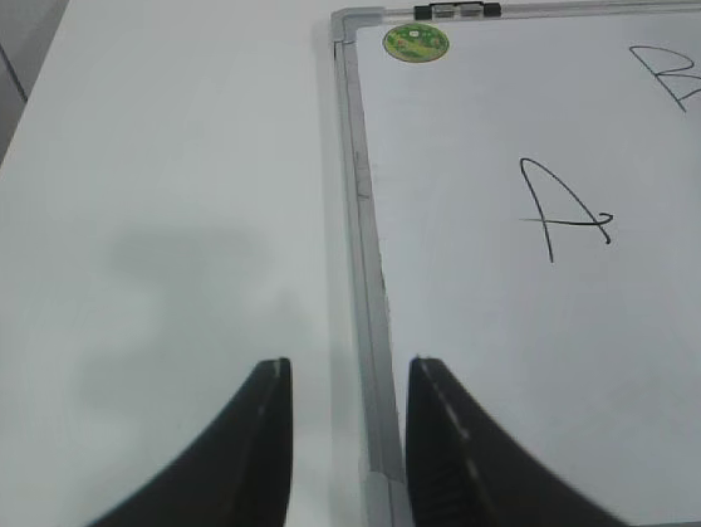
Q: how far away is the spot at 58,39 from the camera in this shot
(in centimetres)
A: 56.1 centimetres
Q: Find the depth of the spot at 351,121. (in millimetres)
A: 496 millimetres
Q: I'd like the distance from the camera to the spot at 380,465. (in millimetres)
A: 335 millimetres
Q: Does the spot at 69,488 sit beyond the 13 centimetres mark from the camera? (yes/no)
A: yes
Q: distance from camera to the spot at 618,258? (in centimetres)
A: 41.8 centimetres
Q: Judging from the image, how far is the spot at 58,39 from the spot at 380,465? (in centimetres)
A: 47.9 centimetres
